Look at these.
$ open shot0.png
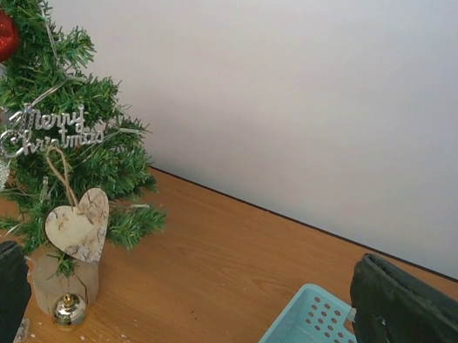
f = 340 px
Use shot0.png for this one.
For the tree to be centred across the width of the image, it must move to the right.
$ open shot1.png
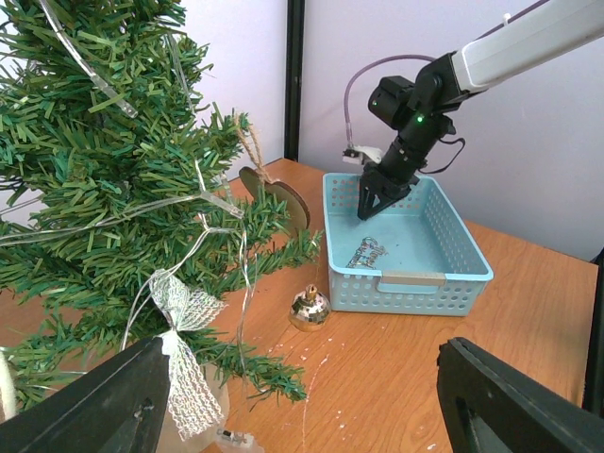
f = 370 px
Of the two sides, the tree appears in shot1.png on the left.
